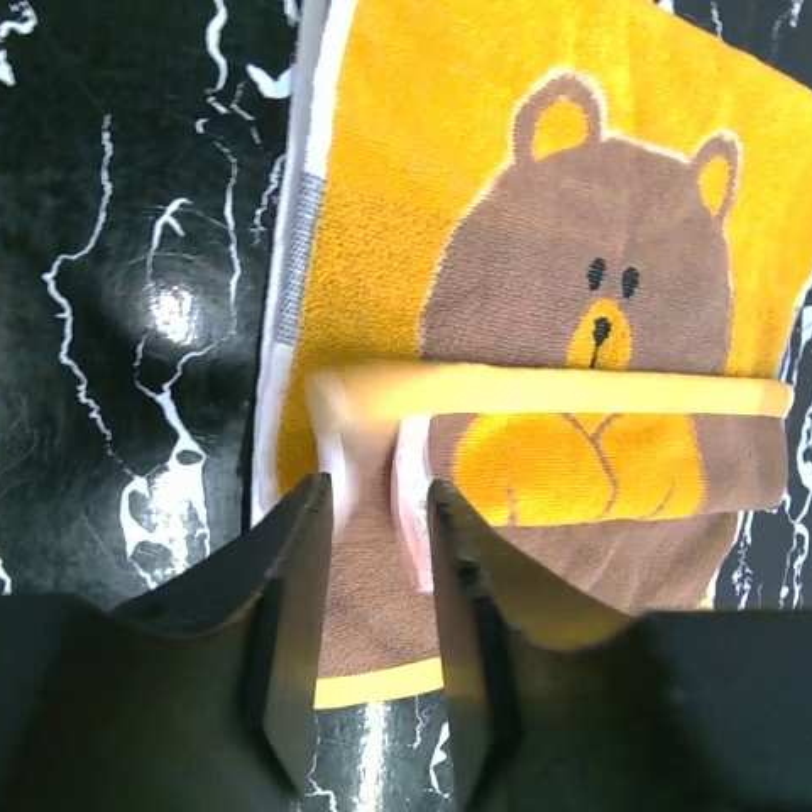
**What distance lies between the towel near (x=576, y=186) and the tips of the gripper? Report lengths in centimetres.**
13.8 cm

